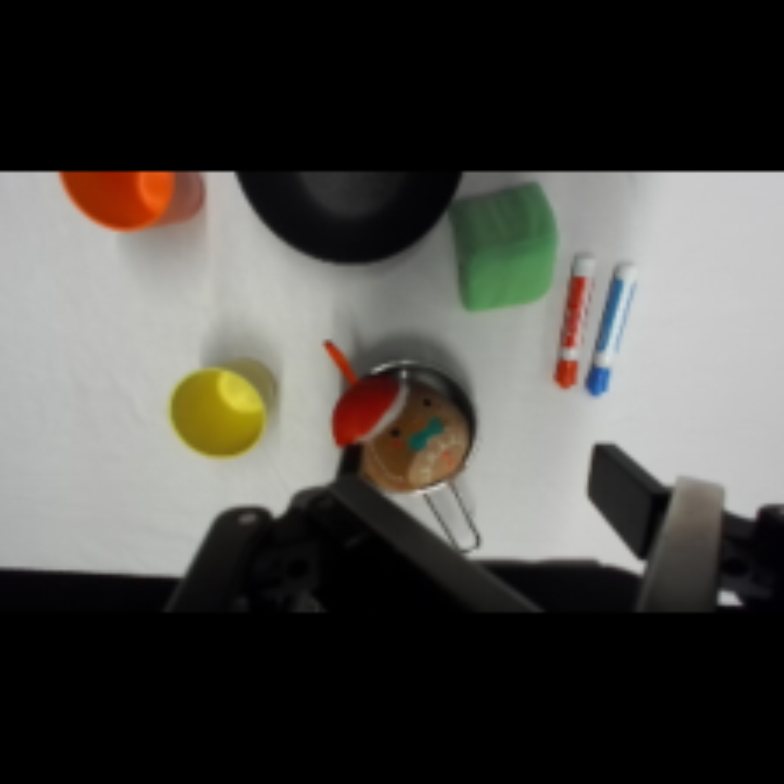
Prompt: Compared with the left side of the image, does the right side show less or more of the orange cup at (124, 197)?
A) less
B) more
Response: A

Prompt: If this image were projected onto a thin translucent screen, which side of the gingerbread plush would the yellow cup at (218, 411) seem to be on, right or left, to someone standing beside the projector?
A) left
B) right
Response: A

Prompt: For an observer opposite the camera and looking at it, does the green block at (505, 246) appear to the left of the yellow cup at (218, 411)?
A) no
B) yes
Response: B

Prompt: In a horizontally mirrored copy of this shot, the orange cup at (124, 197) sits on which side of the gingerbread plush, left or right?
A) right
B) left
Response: A

